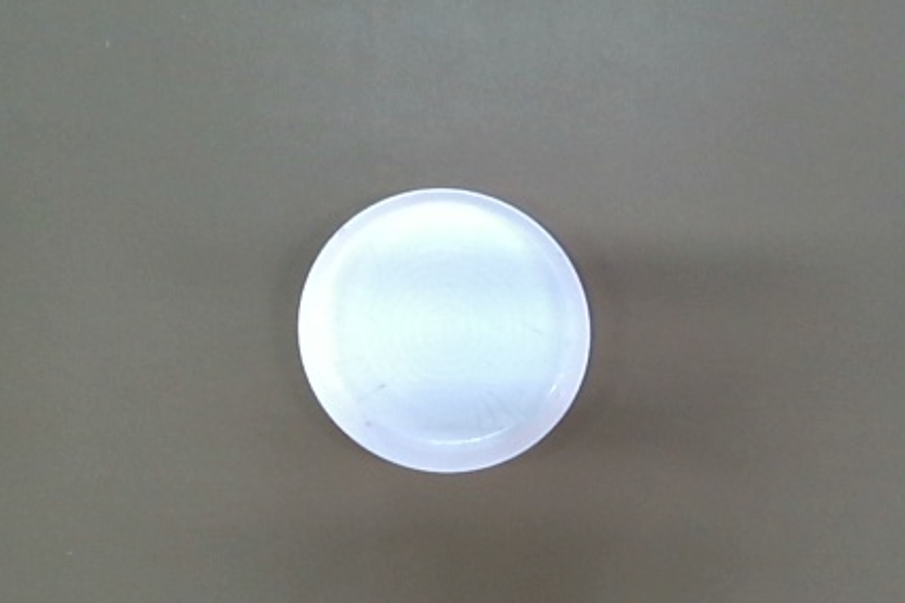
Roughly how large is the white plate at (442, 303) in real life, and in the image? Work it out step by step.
Physical size ≈ 18.4 cm
Opposite edges: (299, 330), (588, 330)
Size in the image = 588 - 299 = 289 px
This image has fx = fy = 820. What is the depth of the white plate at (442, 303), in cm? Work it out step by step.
Distance = focal length · physical size / size in the image = 820 · 18.4 / 289 = 52.2 cm
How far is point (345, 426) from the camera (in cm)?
54.1
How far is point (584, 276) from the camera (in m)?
0.526
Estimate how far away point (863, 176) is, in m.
0.507
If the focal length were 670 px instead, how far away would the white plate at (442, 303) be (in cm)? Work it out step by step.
Distance = focal length · physical size / size in the image = 670 · 18.4 / 289 = 42.7 cm
